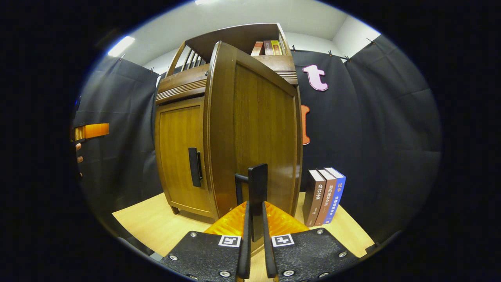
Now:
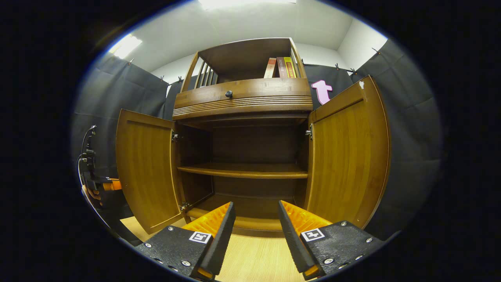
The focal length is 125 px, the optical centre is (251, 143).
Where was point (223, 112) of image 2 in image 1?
[203, 90]
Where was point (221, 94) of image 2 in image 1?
[202, 74]
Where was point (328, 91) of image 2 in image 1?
[321, 76]
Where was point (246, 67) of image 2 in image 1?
hidden
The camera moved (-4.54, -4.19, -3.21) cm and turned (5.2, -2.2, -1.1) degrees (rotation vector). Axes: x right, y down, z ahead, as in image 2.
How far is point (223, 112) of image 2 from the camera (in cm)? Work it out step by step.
Same point in image 1: (203, 90)
Lens distortion: too large to triangulate
Depth ≈ 42.0 cm
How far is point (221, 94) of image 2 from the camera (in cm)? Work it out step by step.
Same point in image 1: (202, 74)
Lens distortion: too large to triangulate
Depth ≈ 43.3 cm
